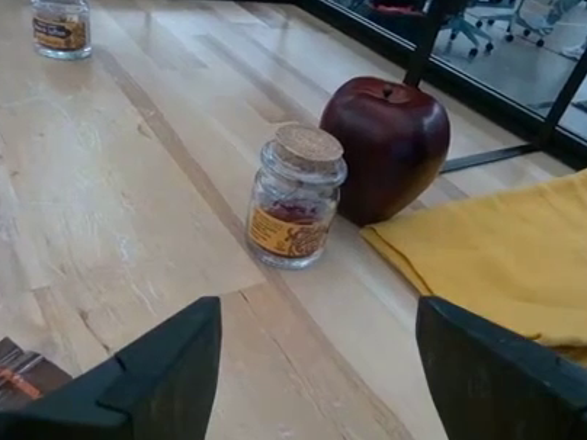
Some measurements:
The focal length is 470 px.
Which half of the picture would contain the part of the yellow cloth at pixel x=565, y=260, left or right, after a flip that keeps the left and right edges where they are?
1. left
2. right
2.
Is the horizontal gap from the dark red apple to the right edge bigger than half the image width?
1. yes
2. no
2.
Which way would a fan aimed from the dark red apple at the cork-topped jar push the air, right or left as seen by the camera?
1. left
2. right
1.
In a top-to-bottom list of what's in the photo, would the dark red apple be placed ahead of the cork-topped jar?
1. yes
2. no
1.
